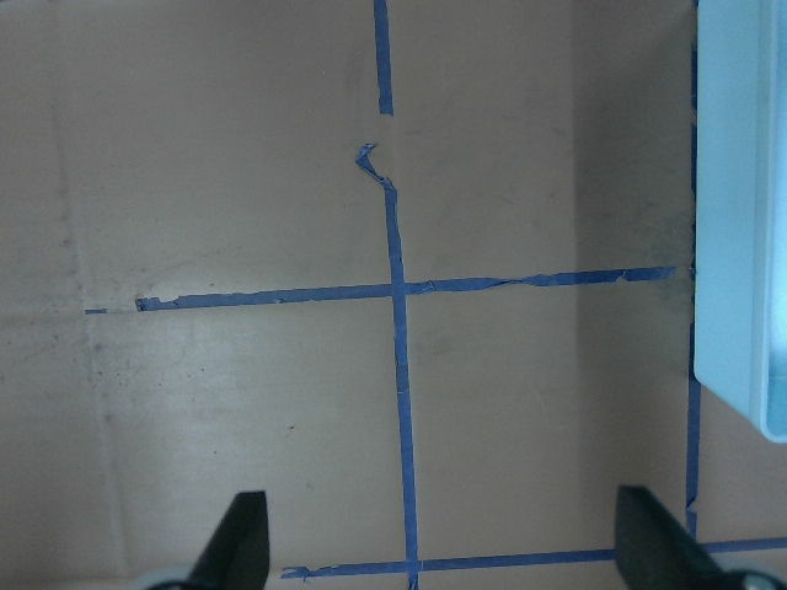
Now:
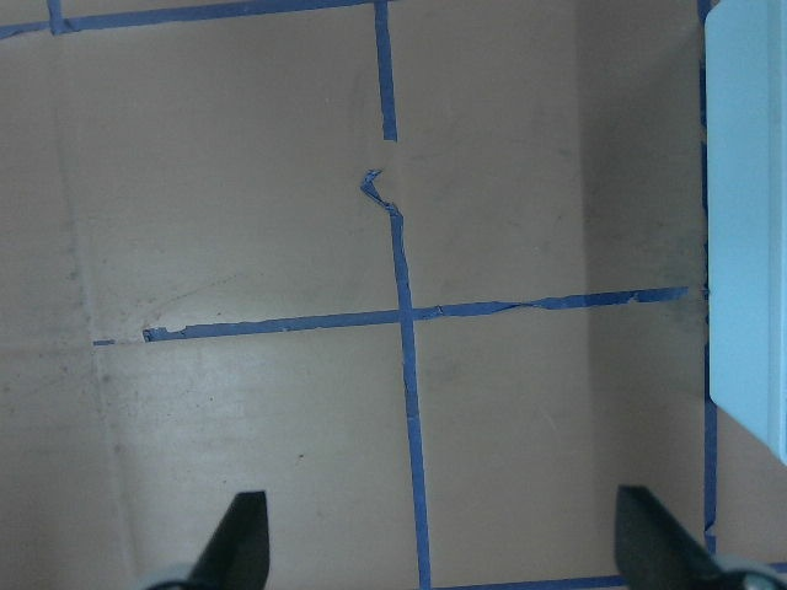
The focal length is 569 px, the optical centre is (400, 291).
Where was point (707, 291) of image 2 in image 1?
[694, 272]
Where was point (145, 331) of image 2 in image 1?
[138, 300]
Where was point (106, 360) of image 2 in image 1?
[98, 329]
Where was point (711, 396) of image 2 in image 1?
[695, 375]
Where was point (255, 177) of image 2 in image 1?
[250, 148]
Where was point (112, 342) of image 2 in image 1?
[104, 311]
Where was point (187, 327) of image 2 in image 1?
[180, 297]
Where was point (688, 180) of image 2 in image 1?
[678, 161]
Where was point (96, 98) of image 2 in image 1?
[92, 66]
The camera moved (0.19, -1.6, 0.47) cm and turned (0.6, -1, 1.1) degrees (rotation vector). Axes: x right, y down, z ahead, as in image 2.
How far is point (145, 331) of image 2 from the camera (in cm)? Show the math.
Same point in image 1: (138, 300)
Lens distortion: small
Without the rotation = (138, 300) rotated by (-0.6, 1, -1.1) degrees = (150, 311)
Shift in y = 311 - 331 = -20 px
Pixels from centre = 311 - 291 = 20 px
Depth = (focal length × move down - pixels from centre × move ahead) / shift = (569 × (-1.6) - 20 × 0.47) / (-20) = (-910.4 - 9.4) / (-20) = -919.8 / (-20) = 46.0 cm
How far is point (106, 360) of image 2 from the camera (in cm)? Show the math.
Same point in image 1: (98, 329)
Lens distortion: small
Without the rotation = (98, 329) rotated by (-0.6, 1, -1.1) degrees = (111, 340)
Shift in y = 340 - 360 = -20 px
Pixels from centre = 340 - 291 = 49 px
Depth = (focal length × move down - pixels from centre × move ahead) / shift = (569 × (-1.6) - 49 × 0.47) / (-20) = (-910.4 - 23.03) / (-20) = -933.43 / (-20) = 46.7 cm
